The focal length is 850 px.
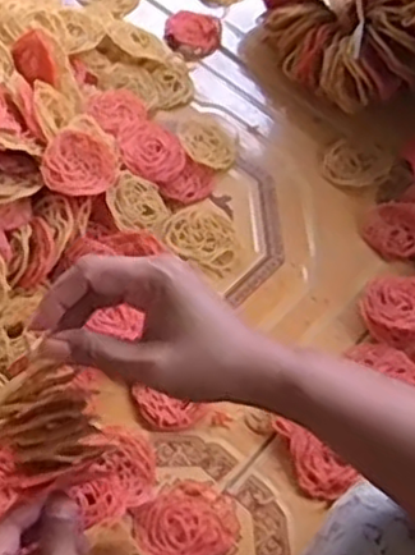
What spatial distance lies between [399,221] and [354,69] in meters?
0.143

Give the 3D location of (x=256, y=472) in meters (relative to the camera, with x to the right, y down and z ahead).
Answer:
(0.034, 0.140, 0.611)

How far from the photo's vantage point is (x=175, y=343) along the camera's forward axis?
0.441m

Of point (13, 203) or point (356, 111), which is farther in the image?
point (356, 111)

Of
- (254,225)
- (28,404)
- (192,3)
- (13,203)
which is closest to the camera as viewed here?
(28,404)

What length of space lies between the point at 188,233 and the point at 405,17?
0.854ft

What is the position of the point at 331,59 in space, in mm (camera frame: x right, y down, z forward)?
(111, -195, 774)

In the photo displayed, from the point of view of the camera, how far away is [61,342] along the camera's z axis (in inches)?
17.55

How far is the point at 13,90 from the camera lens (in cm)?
68.3

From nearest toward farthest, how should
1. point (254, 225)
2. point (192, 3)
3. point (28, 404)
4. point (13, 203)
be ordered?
point (28, 404), point (13, 203), point (254, 225), point (192, 3)

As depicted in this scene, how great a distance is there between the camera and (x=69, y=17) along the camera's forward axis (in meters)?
0.814

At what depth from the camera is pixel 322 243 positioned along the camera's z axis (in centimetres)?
73.3

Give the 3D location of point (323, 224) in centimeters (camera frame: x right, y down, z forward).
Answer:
(10.0, -4.6, 74.4)

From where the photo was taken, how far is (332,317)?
0.686 meters

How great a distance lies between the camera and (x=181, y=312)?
44.5 cm

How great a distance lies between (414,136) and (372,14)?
0.377ft

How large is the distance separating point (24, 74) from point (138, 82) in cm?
11.9

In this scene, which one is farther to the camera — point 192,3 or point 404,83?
point 192,3

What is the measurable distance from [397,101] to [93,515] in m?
0.458

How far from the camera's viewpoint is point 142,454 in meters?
0.604

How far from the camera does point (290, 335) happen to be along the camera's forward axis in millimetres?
676

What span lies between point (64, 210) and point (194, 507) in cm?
25.1

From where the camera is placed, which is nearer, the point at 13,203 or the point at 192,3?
the point at 13,203
